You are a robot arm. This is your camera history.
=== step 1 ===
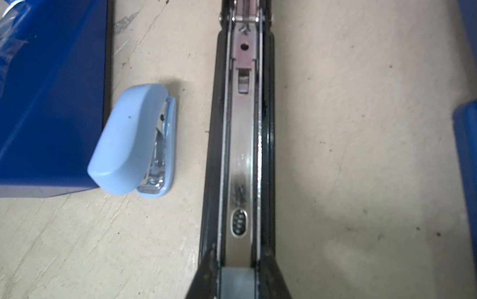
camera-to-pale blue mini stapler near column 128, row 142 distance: 119mm.
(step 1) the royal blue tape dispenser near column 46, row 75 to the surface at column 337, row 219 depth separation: 26mm.
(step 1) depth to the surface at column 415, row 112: 105mm.
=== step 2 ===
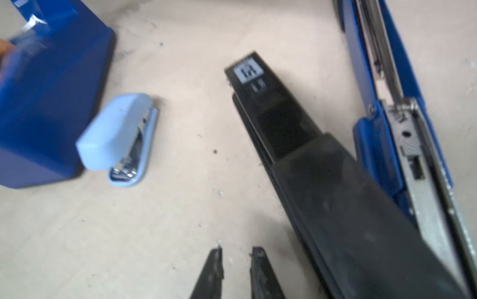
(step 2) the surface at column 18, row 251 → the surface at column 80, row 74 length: 125mm.
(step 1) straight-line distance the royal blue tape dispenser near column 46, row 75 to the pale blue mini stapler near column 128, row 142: 71mm.
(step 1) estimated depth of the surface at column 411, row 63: 108mm.
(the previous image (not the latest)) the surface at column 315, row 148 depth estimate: 118mm.
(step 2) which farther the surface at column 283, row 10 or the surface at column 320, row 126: The surface at column 283, row 10.
